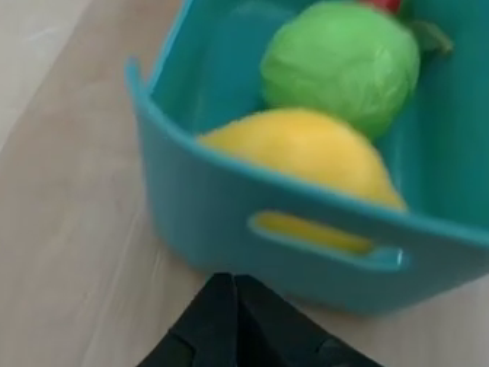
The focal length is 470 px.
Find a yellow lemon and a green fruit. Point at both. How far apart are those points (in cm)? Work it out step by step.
Yellow lemon: pixel (296, 141), depth ~ 11.4 cm
Green fruit: pixel (341, 61), depth ~ 14.2 cm
Offset in the image plane ~ 3.5 cm
Depth offset = 14.2 - 11.4 = 2.8 cm
Total distance = sqrt(offset in the image plane**2 + depth offset**2) = sqrt(3.5**2 + 2.8**2) = 4.5 cm
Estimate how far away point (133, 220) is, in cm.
14.3
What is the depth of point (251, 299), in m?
0.091
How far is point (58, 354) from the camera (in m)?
0.118
